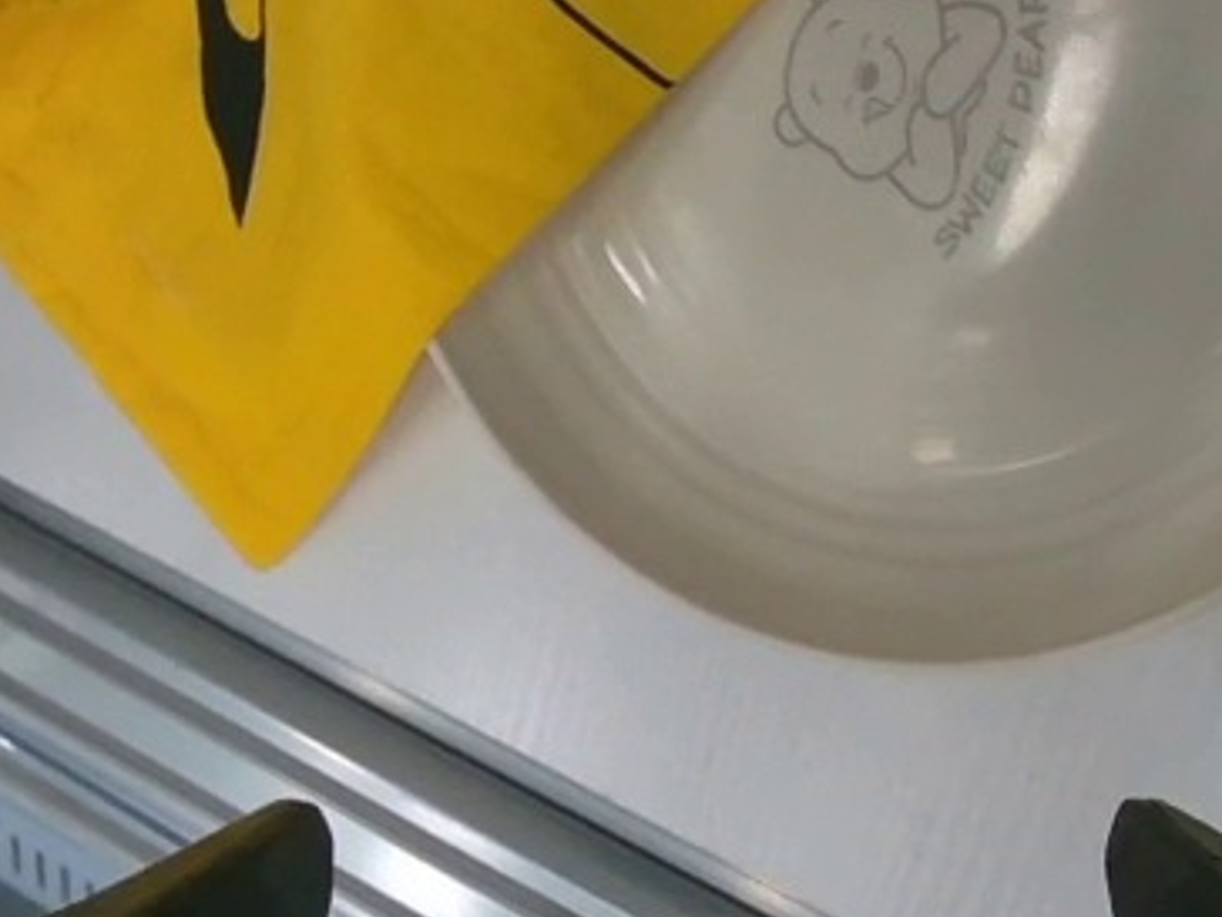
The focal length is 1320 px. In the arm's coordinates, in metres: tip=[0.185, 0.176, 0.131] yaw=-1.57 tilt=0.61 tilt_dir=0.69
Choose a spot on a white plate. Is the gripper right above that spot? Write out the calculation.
White plate: pixel (1072, 236)
Going straight down, the gripper lands at: (985, 515)
Gap right in the image ~ 0.012 m
Gap up in the image ~ 0.053 m
Image right, in the arm's axes = (cos(yaw), sin(yaw)) = (cos(-1.57), sin(-1.57)) = (0.001, -1.000)
Image up, in the arm's axes = (-sin(yaw), cos(yaw)) = (1.000, 0.001)
Move = gap right * image right + gap up * image up = 0.012 * (0.001, -1.000) + 0.053 * (1.000, 0.001) = (0.053, -0.012) m
Target = tip + move = (0.185, 0.176) + (0.053, -0.012) = (0.238, 0.164) m
Distance to move = sqrt(0.053**2 + (-0.012)**2) = 0.054 m
Lined up (within 0.02 m)? 0.054 >= 0.02, so no
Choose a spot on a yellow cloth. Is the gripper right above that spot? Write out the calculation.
Yellow cloth: pixel (253, 85)
Going straight down, the gripper lands at: (985, 515)
Gap right in the image ~ -0.163 m
Gap up in the image ~ 0.074 m
Image right, in the arm's axes = (cos(yaw), sin(yaw)) = (cos(-1.57), sin(-1.57)) = (0.001, -1.000)
Image up, in the arm's axes = (-sin(yaw), cos(yaw)) = (1.000, 0.001)
Move = gap right * image right + gap up * image up = -0.163 * (0.001, -1.000) + 0.074 * (1.000, 0.001) = (0.074, 0.163) m
Target = tip + move = (0.185, 0.176) + (0.074, 0.163) = (0.259, 0.339) m
Distance to move = sqrt(0.074**2 + 0.163**2) = 0.179 m
Lined up (within 0.02 m)? 0.179 >= 0.02, so no
